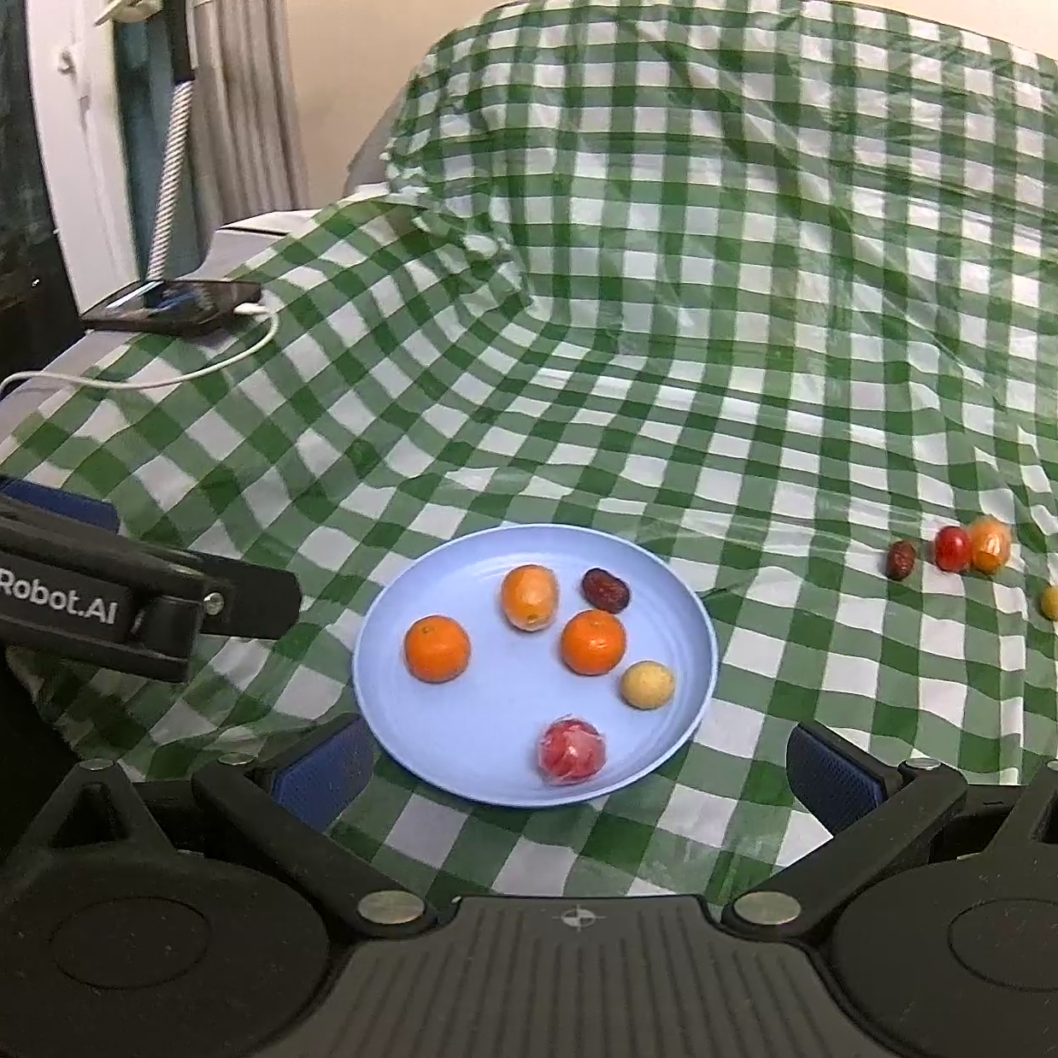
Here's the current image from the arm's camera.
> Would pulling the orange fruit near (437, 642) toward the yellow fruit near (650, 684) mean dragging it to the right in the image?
Yes
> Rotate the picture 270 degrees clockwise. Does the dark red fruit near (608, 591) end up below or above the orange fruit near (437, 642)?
Above
